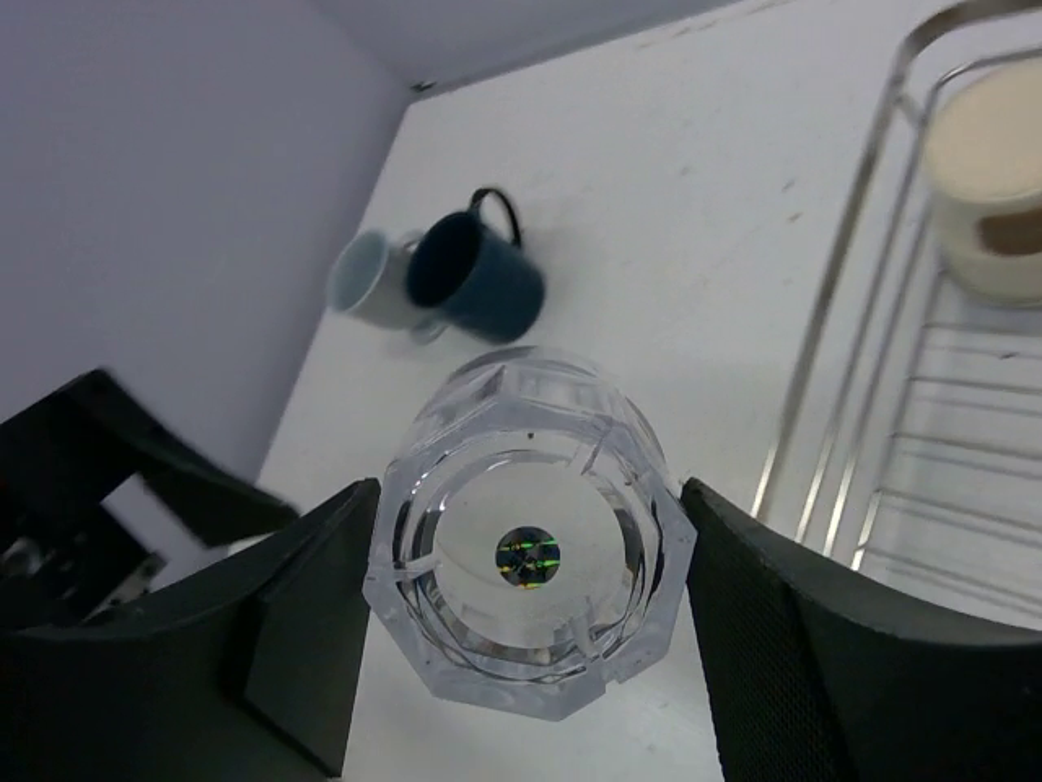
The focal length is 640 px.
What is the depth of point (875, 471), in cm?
33.5
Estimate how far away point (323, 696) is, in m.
0.10
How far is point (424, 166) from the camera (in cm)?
75.6
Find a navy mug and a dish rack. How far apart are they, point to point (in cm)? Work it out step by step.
Navy mug: at (472, 276), depth ≈ 48.1 cm
Dish rack: at (902, 471), depth ≈ 32.7 cm
Offset across the image ≈ 26.9 cm
Depth offset = 48.1 - 32.7 = 15.4 cm
Distance = √(offset across the image² + depth offset²) = √(26.9² + 15.4²) = 31.0 cm
